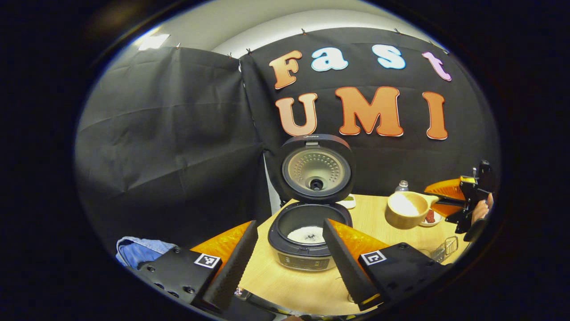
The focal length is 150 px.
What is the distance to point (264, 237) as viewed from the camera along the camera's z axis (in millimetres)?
507

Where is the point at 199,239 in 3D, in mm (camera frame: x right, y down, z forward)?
(-522, 520, 631)

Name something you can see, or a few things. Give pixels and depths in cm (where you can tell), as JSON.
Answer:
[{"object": "blue cloth", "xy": [143, 247]}, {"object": "wooden spoon", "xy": [405, 208]}, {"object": "rice cooker", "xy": [307, 249], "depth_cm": 27.0}, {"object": "wire chopstick holder", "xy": [447, 247]}]

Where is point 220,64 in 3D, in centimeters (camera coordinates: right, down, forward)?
(-50.6, -88.0, 75.8)

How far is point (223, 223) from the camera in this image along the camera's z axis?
80.6cm

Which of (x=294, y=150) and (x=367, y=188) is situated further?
(x=367, y=188)

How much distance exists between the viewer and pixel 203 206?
69.0 centimetres

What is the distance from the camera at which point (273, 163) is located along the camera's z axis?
3.858ft

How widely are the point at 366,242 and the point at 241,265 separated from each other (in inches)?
3.95

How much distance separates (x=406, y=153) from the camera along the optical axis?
21.99 inches

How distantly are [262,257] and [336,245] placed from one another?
17.21 inches

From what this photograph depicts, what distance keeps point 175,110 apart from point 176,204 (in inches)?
22.01

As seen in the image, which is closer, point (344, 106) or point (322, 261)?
point (322, 261)

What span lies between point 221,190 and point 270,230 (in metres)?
0.58

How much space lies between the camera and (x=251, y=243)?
116 mm

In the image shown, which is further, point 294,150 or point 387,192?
point 387,192

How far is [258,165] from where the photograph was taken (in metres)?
1.13

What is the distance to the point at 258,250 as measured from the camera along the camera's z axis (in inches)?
17.01
